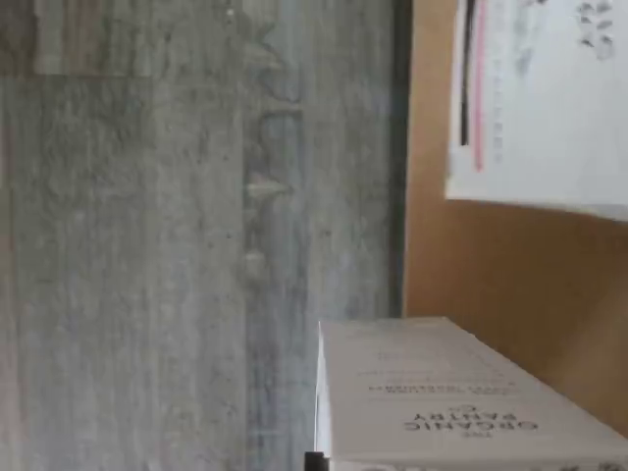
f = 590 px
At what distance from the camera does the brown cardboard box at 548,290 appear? 318 millimetres
